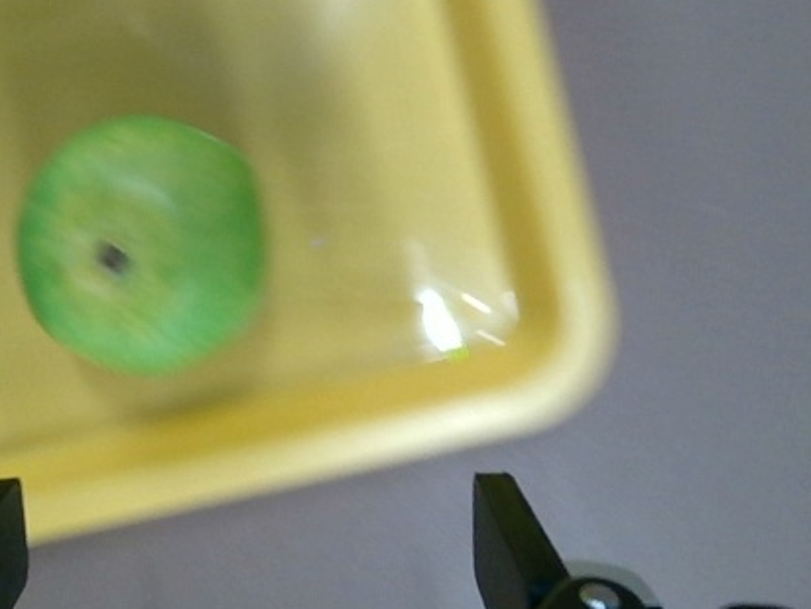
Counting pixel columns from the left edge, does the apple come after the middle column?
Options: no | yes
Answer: no
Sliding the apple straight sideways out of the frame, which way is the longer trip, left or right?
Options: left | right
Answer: right
